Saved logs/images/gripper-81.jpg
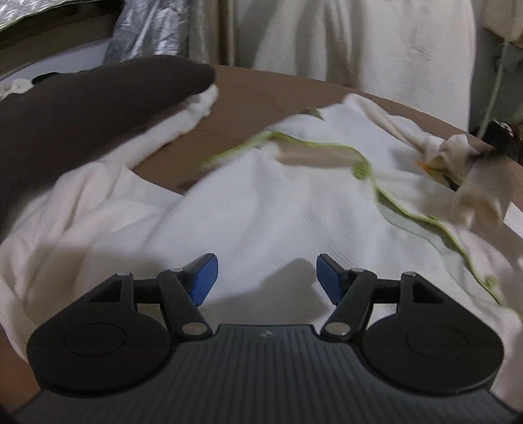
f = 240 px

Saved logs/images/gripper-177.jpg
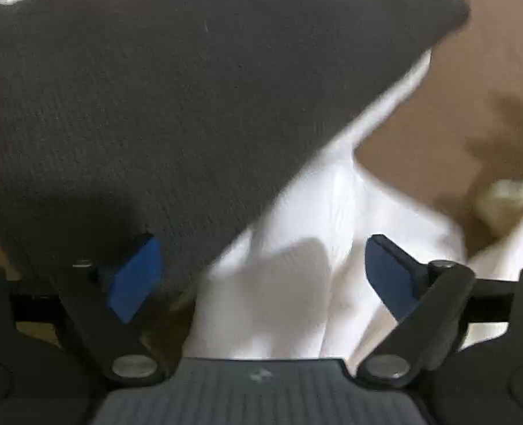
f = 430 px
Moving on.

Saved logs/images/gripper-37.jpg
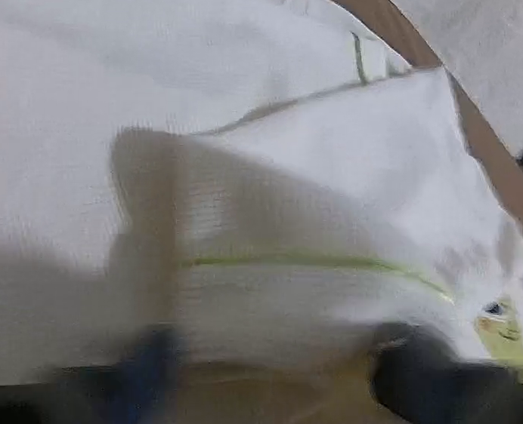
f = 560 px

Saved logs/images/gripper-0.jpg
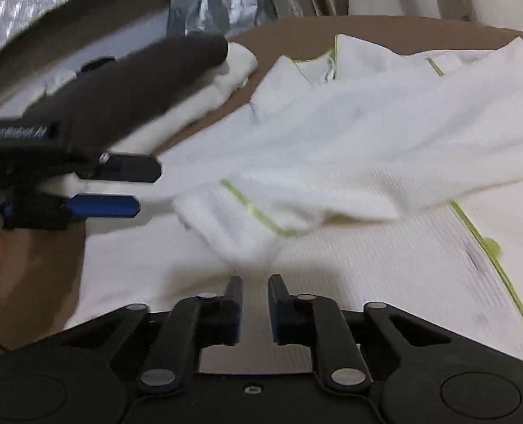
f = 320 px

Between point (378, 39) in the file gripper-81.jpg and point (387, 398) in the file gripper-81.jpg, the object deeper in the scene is point (378, 39) in the file gripper-81.jpg.
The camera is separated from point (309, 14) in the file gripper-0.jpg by 105.7 centimetres.
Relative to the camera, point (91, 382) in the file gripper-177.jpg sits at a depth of 6.4 centimetres.
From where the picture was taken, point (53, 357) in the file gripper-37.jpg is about 14.5 centimetres away.
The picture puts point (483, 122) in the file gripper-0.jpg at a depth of 21.3 centimetres.
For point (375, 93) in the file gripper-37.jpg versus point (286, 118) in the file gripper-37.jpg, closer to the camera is point (286, 118) in the file gripper-37.jpg.
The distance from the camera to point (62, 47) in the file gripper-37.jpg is 19.9 centimetres.
